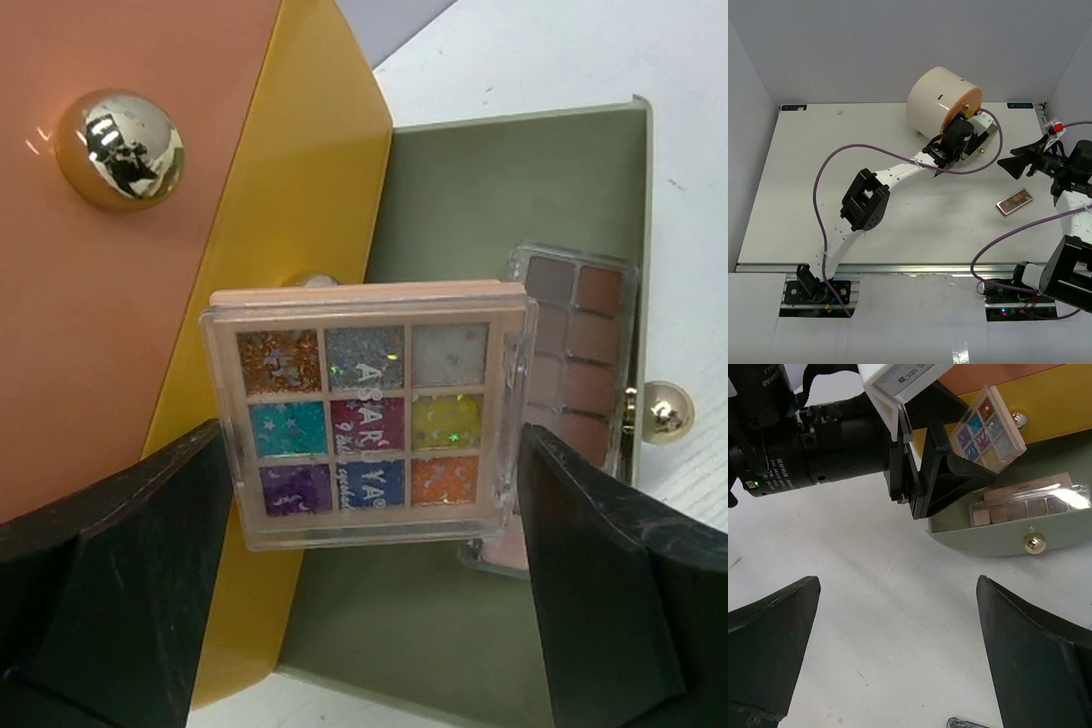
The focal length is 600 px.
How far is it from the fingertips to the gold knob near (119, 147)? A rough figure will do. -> Measured at the fingertips, my distance to the gold knob near (119, 147) is 8 centimetres.
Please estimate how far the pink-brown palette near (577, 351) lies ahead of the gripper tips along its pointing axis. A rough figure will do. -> The pink-brown palette near (577, 351) lies ahead of the gripper tips, along the gripper axis, by 7 centimetres.
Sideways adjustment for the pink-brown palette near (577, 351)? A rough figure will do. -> Lining my fingers up with the pink-brown palette near (577, 351) takes a sideways move of 7 centimetres right.
